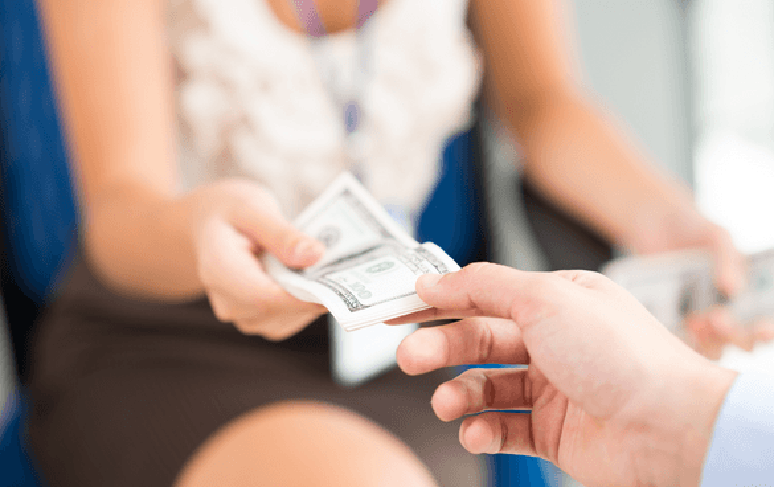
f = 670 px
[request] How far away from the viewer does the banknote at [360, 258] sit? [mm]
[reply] 354 millimetres
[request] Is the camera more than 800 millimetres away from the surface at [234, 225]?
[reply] No
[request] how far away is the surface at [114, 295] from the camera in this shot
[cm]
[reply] 53 centimetres
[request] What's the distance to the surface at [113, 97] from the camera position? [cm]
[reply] 51 centimetres
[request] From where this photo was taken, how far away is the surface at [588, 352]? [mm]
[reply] 264 millimetres
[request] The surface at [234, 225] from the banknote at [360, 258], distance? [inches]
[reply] 3 inches
